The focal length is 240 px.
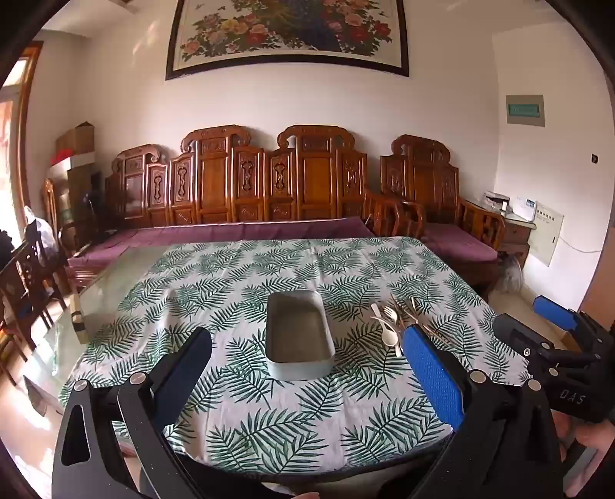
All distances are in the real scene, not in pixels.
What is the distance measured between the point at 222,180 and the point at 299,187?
1.756 ft

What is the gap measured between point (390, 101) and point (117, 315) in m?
1.955

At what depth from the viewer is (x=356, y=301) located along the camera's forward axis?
60.7cm

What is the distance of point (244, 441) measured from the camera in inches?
10.74

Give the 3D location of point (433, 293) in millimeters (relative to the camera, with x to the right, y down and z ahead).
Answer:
(379, 96, 632)

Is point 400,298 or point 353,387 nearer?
point 353,387

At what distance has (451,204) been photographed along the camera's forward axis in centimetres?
159.6

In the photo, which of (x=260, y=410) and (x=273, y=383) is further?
(x=273, y=383)

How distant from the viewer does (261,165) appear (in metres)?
1.476

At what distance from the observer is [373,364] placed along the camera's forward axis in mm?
420

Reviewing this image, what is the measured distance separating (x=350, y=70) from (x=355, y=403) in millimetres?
1859

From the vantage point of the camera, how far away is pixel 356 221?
1.513 meters

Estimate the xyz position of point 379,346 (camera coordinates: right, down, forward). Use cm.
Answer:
(15.4, 18.1, 46.4)

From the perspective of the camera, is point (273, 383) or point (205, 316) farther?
point (205, 316)

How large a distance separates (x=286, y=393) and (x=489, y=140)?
242.6cm

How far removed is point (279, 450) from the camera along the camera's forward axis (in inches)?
10.44

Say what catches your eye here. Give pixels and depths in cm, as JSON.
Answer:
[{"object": "grey rectangular tin tray", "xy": [302, 370], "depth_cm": 37.4}, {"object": "leaf-print tablecloth", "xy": [268, 429], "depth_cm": 29.7}, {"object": "carved wooden bench", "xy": [246, 180], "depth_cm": 149.3}]

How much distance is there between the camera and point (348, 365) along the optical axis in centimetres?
42.1
